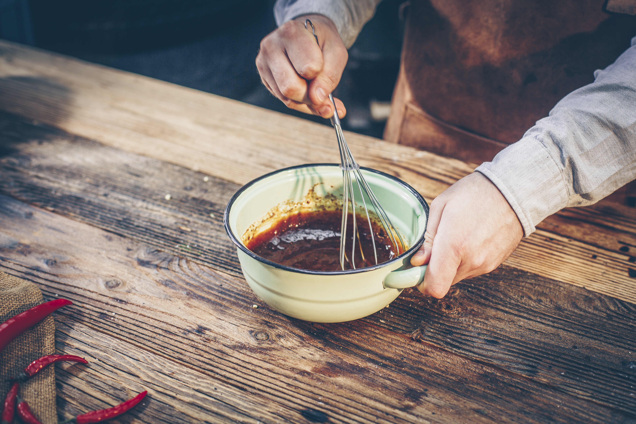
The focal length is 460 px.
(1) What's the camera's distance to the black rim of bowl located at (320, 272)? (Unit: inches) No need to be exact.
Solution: Looks like 14 in.
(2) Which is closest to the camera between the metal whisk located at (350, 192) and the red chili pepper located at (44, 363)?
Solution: It looks like the red chili pepper is nearer.
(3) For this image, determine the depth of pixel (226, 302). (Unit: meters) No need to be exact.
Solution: Somewhere near 0.45 m.
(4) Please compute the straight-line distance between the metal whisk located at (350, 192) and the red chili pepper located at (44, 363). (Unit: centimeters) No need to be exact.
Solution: I get 31 cm.
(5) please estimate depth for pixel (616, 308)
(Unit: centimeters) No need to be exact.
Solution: It's roughly 46 cm from the lens.
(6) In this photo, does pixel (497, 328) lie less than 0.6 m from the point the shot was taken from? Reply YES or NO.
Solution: YES
